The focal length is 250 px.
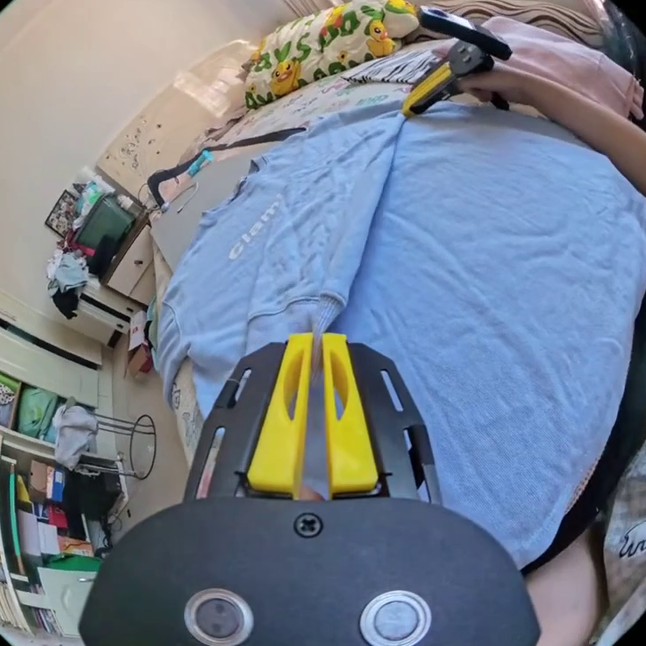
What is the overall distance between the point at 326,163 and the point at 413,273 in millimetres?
286

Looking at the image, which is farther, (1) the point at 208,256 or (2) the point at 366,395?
(1) the point at 208,256

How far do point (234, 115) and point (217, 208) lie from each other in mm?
1566

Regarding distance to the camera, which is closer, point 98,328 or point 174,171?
point 174,171

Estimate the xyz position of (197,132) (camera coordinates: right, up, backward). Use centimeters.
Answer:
(-100.2, 155.8, -152.4)

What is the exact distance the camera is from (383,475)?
61mm

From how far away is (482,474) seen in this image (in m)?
0.127

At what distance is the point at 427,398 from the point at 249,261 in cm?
30.3

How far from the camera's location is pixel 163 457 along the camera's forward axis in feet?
3.508

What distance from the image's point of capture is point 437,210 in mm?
229

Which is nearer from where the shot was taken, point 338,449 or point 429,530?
point 429,530

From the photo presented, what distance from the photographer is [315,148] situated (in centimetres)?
43.1

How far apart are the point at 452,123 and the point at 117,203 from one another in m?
2.179

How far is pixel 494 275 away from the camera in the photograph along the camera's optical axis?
0.582ft

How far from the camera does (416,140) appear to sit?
0.974ft

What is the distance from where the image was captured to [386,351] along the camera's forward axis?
0.648 ft

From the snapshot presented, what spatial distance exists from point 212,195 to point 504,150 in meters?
0.776

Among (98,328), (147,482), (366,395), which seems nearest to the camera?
(366,395)

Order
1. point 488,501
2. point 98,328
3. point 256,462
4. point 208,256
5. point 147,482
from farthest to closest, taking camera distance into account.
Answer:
point 98,328 > point 147,482 > point 208,256 > point 488,501 > point 256,462

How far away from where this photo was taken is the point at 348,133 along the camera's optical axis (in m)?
0.395

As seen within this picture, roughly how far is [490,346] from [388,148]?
0.308 metres

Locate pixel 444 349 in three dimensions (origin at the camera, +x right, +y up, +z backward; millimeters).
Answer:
(93, -20, -176)

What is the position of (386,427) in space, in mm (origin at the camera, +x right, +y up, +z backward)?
(21, -34, -75)
